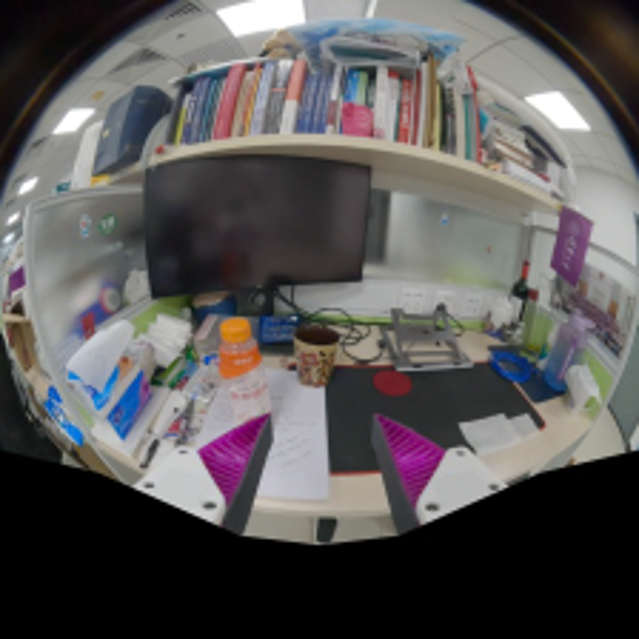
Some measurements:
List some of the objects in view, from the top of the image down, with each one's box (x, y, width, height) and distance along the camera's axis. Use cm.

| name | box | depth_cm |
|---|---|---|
| black monitor | [145, 154, 226, 143] | 51.2 |
| dark wine bottle | [511, 260, 20, 62] | 65.3 |
| patterned cup | [294, 325, 45, 63] | 43.9 |
| blue cable coil | [491, 351, 42, 31] | 59.2 |
| black desk mat | [325, 362, 220, 112] | 45.0 |
| white paper sheet | [194, 368, 137, 131] | 33.3 |
| red round coaster | [374, 371, 37, 26] | 51.3 |

